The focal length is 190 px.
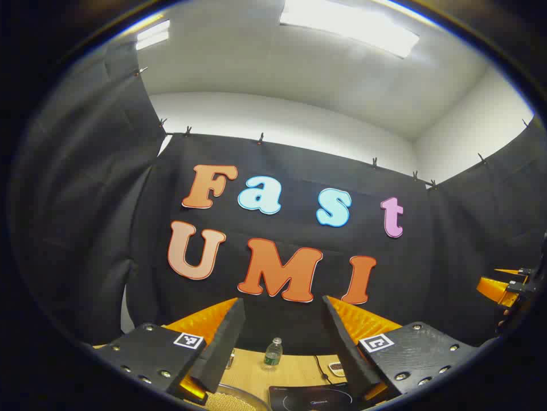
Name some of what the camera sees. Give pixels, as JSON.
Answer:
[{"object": "table", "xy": [293, 365]}, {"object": "pot", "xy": [229, 401]}, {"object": "induction cooktop", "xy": [313, 398]}]

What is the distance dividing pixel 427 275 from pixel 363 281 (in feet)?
1.713

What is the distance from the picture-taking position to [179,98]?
2.213 m

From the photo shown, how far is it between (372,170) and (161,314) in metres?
1.631

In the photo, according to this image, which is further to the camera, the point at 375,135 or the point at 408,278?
the point at 375,135

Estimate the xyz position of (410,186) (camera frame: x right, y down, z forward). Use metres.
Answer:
(1.003, -0.164, 1.043)

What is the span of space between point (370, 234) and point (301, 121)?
6.135 ft

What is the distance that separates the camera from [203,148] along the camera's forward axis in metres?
1.142

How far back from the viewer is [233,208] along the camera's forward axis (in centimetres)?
93.0

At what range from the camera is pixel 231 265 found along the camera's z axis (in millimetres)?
797

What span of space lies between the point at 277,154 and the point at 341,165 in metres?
0.425

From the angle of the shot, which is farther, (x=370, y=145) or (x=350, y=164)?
(x=370, y=145)

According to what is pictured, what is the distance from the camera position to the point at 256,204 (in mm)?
943

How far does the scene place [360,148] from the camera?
1.999 meters

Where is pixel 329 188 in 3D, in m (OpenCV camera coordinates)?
(0.322, -0.114, 0.998)

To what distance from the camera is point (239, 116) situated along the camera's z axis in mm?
2079

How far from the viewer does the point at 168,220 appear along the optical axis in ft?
2.892

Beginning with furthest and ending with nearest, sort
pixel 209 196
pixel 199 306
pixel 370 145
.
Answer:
1. pixel 370 145
2. pixel 209 196
3. pixel 199 306
